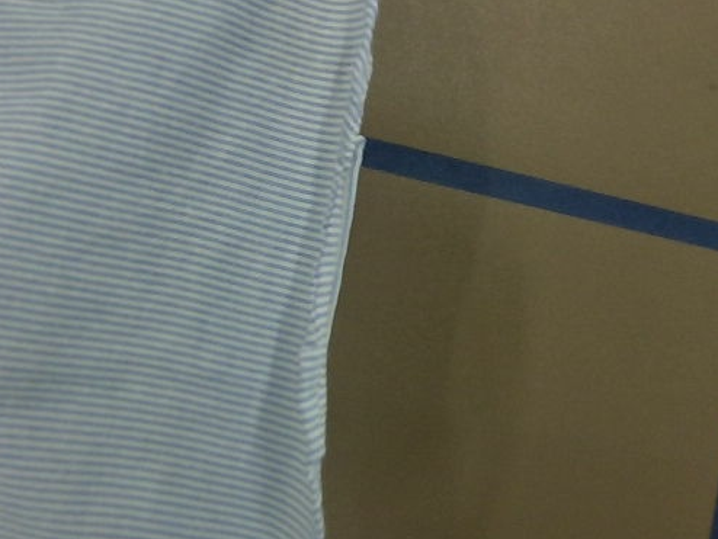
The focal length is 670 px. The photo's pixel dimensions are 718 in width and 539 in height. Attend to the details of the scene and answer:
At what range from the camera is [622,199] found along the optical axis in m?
0.23

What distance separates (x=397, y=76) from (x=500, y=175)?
0.05 m

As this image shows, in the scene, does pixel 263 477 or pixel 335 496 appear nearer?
pixel 263 477

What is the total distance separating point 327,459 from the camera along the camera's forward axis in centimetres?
21.5

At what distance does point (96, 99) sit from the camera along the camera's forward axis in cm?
18.3

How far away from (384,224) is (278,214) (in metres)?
0.04

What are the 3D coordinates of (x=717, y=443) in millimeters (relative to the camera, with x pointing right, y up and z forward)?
(124, -61, 230)

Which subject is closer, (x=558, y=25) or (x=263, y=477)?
(x=263, y=477)

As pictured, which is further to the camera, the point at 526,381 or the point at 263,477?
the point at 526,381

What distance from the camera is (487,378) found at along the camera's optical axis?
0.726 feet

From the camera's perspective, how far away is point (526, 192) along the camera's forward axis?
22.3cm

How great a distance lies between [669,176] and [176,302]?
0.17 meters

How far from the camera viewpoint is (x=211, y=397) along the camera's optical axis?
18.8 cm

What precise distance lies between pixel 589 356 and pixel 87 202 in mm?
163

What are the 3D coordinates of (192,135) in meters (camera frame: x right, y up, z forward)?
(-0.046, 0.037, 0.189)

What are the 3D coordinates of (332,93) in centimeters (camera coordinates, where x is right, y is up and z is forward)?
(-0.8, 5.2, 19.7)

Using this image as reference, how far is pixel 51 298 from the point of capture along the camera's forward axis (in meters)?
0.18

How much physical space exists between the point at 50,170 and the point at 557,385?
0.550 ft

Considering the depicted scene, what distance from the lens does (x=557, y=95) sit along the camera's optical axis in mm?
225

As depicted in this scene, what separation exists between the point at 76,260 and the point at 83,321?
0.02 meters

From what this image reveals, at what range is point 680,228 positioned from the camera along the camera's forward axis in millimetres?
229
